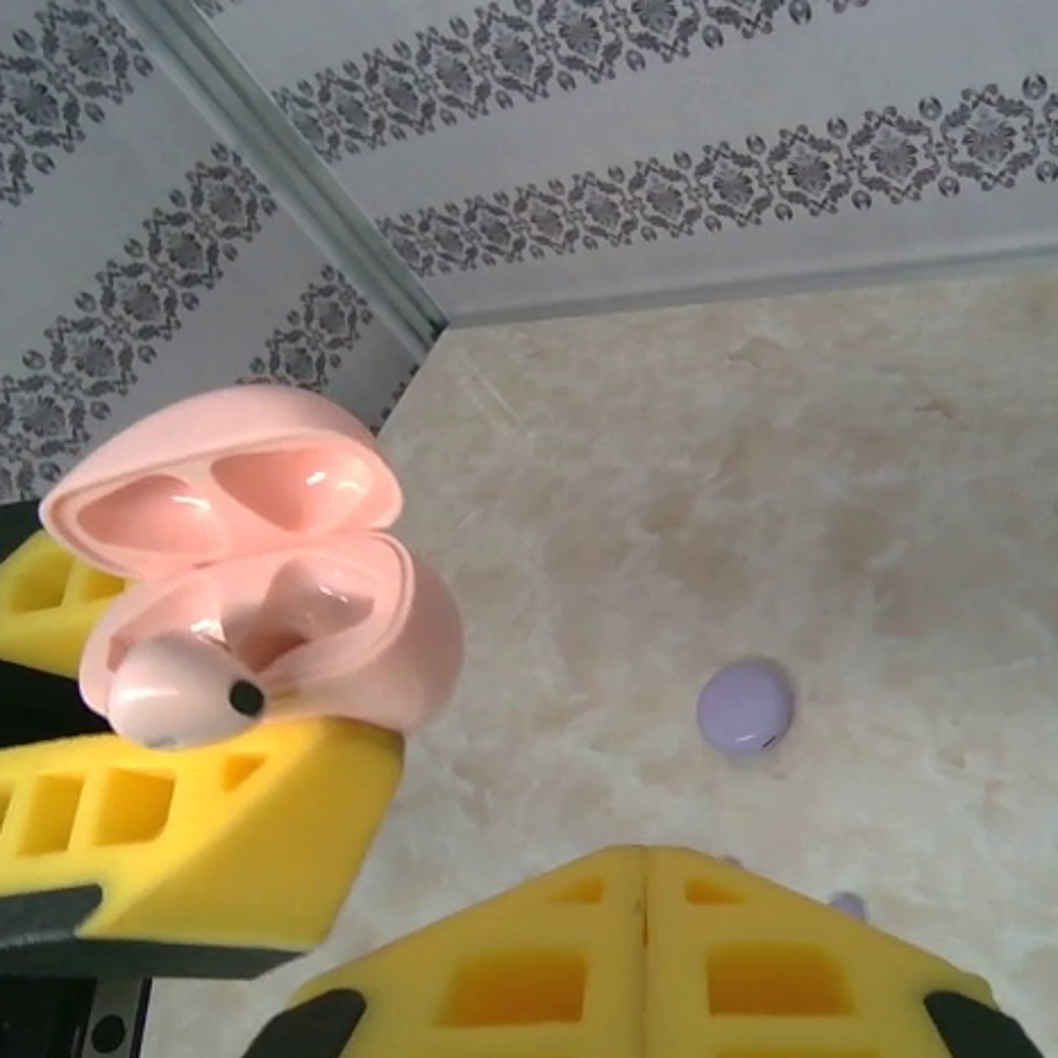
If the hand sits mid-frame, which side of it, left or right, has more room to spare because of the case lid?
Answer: right
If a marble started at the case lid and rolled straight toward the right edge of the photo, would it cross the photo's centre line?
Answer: yes
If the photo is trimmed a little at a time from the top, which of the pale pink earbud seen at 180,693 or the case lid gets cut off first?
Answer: the case lid
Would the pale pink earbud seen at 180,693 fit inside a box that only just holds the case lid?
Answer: yes
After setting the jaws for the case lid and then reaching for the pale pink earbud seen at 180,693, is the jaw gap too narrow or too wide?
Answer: too wide
